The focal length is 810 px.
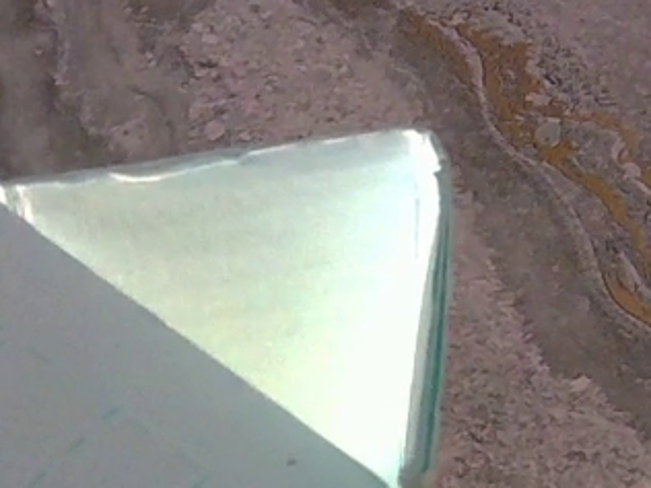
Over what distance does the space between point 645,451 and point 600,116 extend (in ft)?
0.210

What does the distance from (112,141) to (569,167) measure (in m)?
0.090

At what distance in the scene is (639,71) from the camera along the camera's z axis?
154 millimetres

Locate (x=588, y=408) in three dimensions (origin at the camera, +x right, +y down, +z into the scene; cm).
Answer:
(4.8, 3.0, 14.3)

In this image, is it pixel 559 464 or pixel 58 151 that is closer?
pixel 559 464

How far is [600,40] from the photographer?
0.514ft

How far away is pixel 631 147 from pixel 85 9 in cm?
11.3

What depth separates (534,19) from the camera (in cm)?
15.9

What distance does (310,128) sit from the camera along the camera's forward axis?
0.160m

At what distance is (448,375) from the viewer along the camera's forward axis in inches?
5.81

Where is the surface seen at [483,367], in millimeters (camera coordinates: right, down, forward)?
(29, 23, 147)

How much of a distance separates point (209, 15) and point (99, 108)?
0.029 meters

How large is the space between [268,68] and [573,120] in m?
0.061

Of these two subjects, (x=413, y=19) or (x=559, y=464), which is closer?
(x=559, y=464)

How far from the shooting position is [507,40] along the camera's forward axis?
6.26 inches

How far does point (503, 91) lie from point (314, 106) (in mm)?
37

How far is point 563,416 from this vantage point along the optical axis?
0.143 metres

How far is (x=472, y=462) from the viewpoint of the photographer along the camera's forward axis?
0.144 metres

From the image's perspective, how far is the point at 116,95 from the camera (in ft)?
0.549

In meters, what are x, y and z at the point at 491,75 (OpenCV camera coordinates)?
(0.033, -0.033, 0.158)
